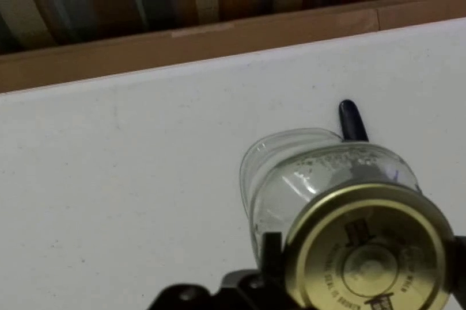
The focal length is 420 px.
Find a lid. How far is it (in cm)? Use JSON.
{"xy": [369, 237], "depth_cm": 15.1}
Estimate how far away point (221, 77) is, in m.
0.30
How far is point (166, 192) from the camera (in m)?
0.31
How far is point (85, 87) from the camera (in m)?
0.29
